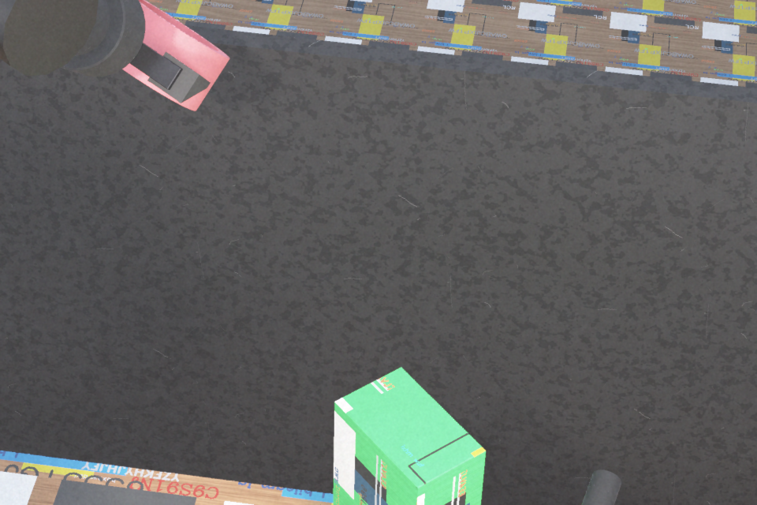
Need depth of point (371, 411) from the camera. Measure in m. 1.42m
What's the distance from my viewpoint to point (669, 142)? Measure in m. 1.63m
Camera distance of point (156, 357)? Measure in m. 1.90m
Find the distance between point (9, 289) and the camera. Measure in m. 1.87m
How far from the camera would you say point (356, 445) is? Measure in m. 1.42m
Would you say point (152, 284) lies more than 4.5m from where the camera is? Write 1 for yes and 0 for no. 0
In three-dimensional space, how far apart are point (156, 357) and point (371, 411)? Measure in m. 0.53m
